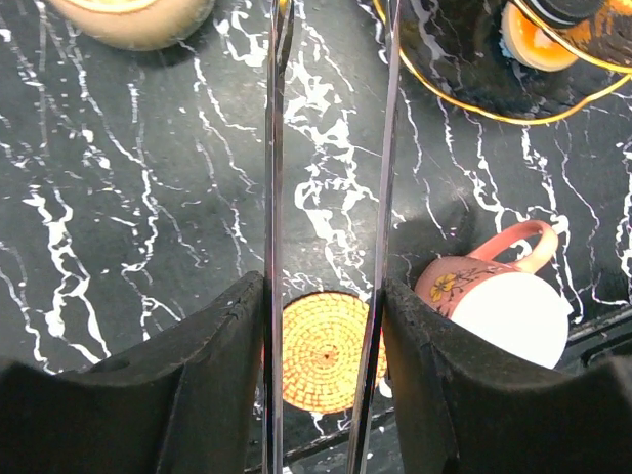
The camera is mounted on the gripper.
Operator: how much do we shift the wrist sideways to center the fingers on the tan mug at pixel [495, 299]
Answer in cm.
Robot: right 10.5
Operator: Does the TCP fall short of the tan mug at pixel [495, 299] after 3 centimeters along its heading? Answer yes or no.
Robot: yes
